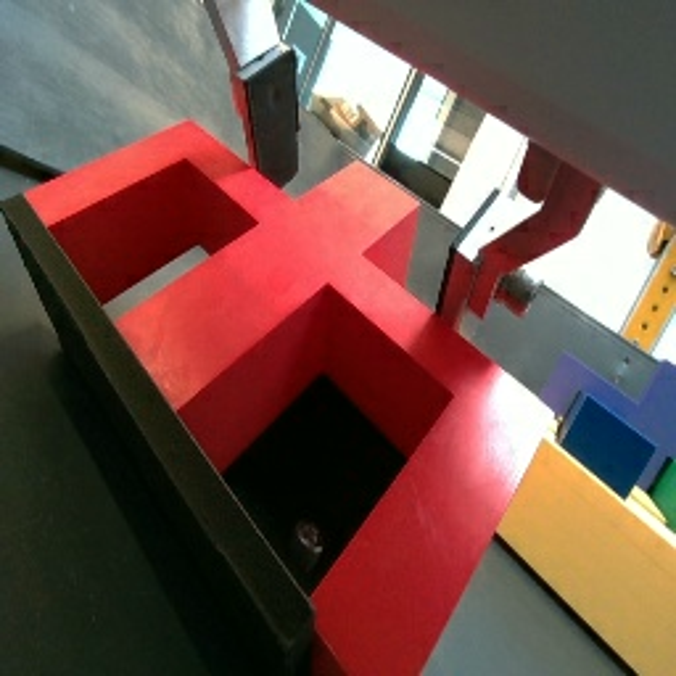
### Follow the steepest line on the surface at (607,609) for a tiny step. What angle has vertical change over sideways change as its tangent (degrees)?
89

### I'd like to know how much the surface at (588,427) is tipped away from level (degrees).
90

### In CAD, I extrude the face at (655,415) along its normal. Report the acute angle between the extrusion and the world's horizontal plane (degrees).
1

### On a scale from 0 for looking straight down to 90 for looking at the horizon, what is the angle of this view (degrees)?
78

